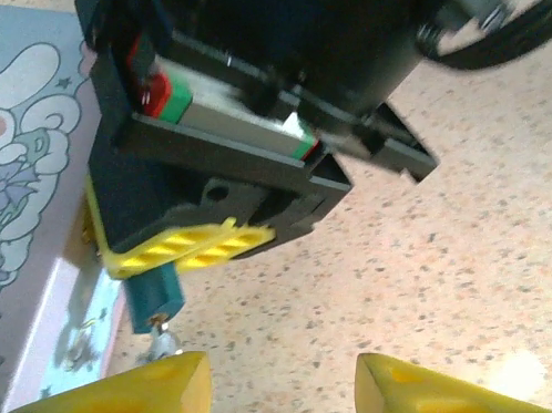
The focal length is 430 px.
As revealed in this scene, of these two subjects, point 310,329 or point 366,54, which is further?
point 310,329

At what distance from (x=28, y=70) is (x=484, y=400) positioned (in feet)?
0.607

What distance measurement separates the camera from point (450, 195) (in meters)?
0.236

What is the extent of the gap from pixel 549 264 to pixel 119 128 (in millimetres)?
225

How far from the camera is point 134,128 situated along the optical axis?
76 mm

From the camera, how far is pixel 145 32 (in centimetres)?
7.9

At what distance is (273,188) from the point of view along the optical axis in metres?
0.113

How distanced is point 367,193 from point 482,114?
9.5cm

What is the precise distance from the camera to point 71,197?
0.471ft

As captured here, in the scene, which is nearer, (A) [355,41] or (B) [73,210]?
(A) [355,41]

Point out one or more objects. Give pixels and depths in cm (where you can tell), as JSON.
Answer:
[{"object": "padlock", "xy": [151, 298], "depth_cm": 14.5}, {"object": "cable", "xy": [543, 19]}]

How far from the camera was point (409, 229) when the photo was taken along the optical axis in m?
0.226

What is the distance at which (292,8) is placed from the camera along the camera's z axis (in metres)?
0.086

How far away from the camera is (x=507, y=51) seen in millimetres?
77

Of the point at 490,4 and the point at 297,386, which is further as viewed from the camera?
the point at 297,386

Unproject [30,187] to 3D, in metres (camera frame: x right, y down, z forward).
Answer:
(-0.083, -0.006, 0.145)

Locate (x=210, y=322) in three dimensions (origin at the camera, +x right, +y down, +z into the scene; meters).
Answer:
(-0.031, 0.055, 0.201)

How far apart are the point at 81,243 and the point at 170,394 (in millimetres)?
92
